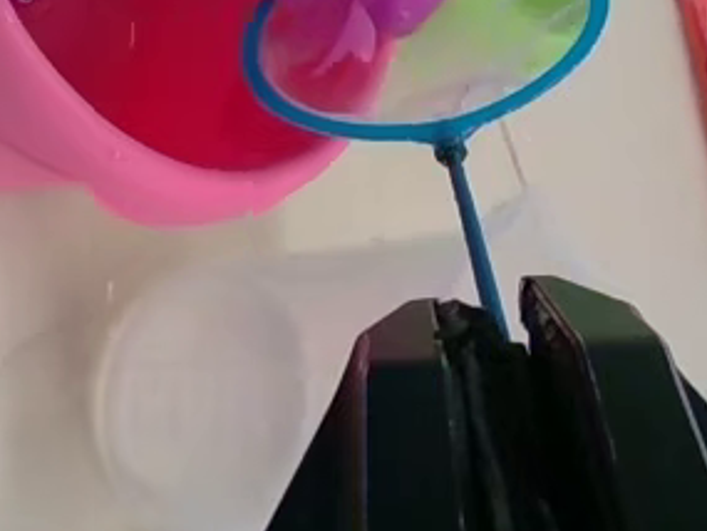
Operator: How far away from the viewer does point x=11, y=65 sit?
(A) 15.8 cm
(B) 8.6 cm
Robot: A
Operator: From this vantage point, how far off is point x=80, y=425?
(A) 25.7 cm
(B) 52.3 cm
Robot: A
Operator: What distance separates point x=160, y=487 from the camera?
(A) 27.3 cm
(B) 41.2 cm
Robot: A
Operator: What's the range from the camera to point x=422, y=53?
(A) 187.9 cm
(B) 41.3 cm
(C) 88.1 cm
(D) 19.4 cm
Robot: D
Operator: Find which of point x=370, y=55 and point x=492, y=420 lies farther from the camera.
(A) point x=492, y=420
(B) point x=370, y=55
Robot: B
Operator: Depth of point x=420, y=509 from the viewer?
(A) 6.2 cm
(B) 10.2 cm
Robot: A
